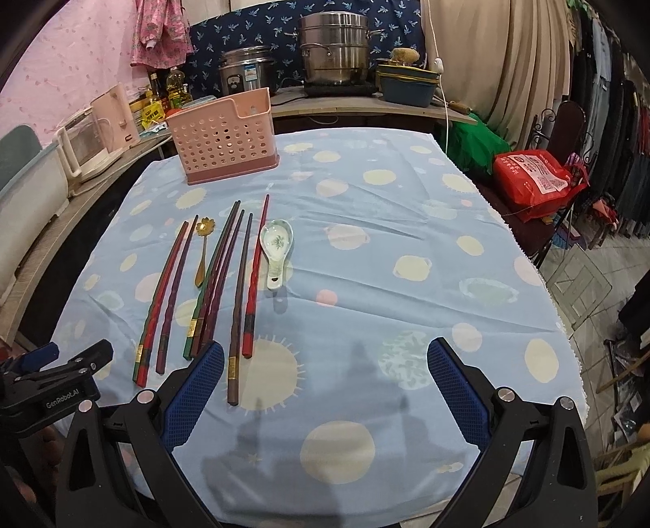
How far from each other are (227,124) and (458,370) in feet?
1.441

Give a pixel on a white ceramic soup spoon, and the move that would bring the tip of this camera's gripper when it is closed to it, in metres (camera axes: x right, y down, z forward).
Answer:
(276, 248), offset (-0.056, -0.064, 0.142)

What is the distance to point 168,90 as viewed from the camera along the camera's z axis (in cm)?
74.1

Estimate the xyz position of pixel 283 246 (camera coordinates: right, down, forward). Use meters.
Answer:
(-0.047, -0.029, 0.272)

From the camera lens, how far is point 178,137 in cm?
34.4

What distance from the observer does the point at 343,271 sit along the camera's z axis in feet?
0.808

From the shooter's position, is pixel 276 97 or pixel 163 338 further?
pixel 276 97

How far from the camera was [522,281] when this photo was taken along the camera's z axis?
22.2cm

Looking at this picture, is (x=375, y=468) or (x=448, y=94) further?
(x=448, y=94)

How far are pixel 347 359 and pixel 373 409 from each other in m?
0.045

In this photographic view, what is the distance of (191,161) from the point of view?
1.257ft

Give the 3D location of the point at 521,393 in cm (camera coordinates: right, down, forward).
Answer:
(16.5, 10.2, 14.7)

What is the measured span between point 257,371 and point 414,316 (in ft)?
0.458

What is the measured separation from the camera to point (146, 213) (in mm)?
367

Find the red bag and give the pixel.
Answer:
(536, 181)

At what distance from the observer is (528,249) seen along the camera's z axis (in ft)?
2.311

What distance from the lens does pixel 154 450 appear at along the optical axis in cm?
4.1

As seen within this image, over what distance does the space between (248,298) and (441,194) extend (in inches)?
11.79

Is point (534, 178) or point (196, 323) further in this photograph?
point (534, 178)
